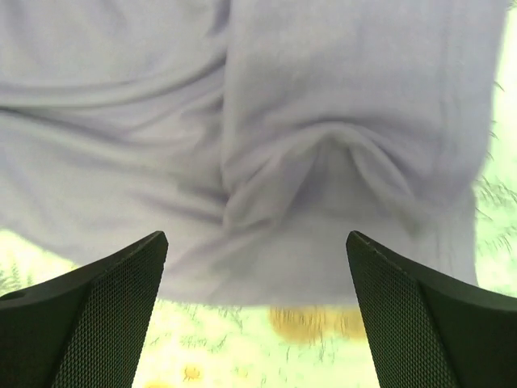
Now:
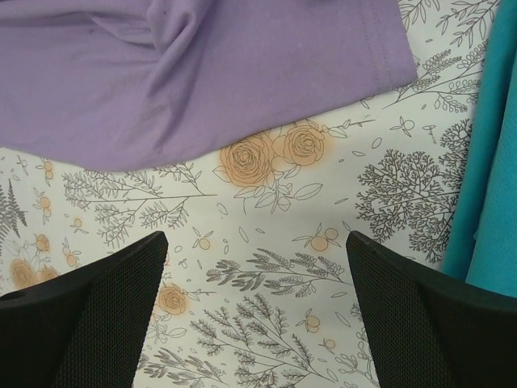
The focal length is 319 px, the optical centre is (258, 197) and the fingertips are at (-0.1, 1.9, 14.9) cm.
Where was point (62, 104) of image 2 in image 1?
[100, 223]
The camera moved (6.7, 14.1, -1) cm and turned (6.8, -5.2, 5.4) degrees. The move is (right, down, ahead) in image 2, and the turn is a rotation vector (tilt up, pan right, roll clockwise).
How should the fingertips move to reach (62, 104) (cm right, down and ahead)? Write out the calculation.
In image 1: (100, 223)
Lens distortion: small
Corrected for the turn = (100, 223) rotated by (-6.8, 5.2, -5.4) degrees = (137, 273)
Parallax in y = 273 - 104 = 169 px
Pixels from centre = 273 - 197 = 76 px
Depth = (focal length × move down - pixels from centre × move ahead) / parallax = (319 × 14.1 - 76 × (-1)) / 169 = (4497.9 - (-76)) / 169 = 4573.9 / 169 = 27.1 cm
Right of the camera ≈ -16.9 cm
Down from the camera ≈ -8.0 cm
From the fingertips = (right, down, depth) - fingertips = (-16.9, -8.0, 27.1) - (-0.1, 1.9, 14.9) = (-16.8, -9.9, 12.2) cm
Would closing now pinch that exact spot? no
